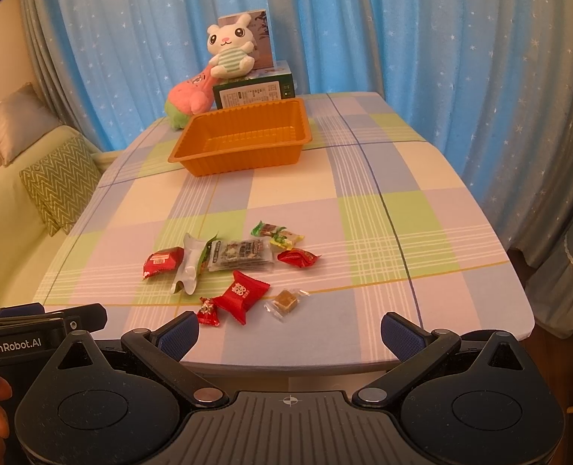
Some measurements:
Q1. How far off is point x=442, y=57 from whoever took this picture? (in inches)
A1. I'd say 27 inches.

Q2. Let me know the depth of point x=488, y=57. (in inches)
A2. Maybe 25 inches.

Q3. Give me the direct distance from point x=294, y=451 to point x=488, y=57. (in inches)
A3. I'd say 45 inches.

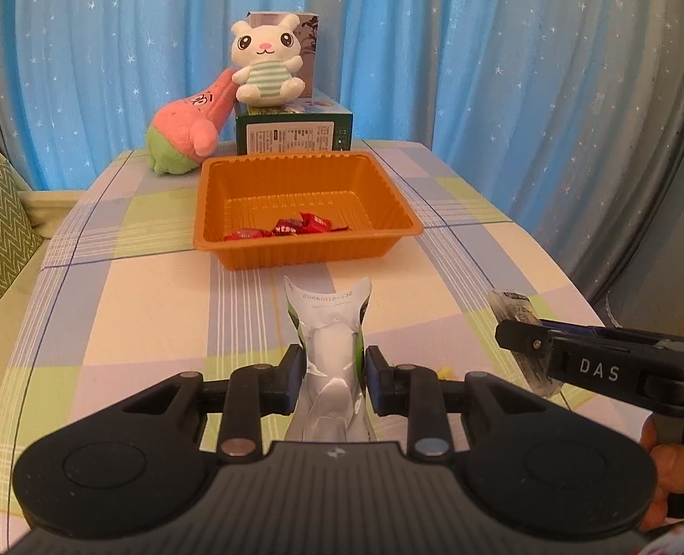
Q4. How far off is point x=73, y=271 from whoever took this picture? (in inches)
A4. I'd say 14 inches.

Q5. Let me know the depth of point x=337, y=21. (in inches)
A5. Maybe 24 inches.

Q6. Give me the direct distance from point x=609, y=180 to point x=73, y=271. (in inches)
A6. I'd say 57 inches.

